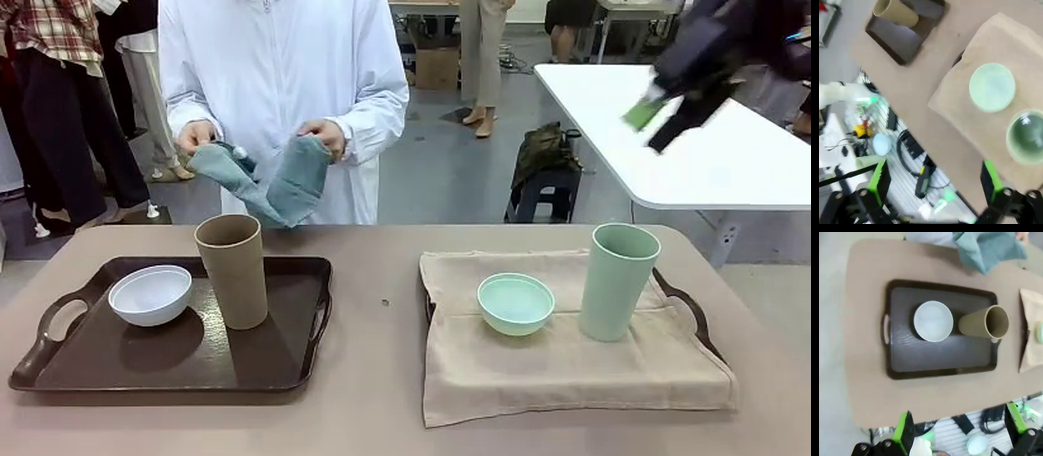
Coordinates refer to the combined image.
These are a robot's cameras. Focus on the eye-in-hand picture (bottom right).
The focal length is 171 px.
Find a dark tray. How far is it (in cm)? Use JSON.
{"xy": [898, 350], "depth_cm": 49.7}
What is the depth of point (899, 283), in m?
0.479
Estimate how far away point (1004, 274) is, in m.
0.731
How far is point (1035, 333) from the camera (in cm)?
77.5
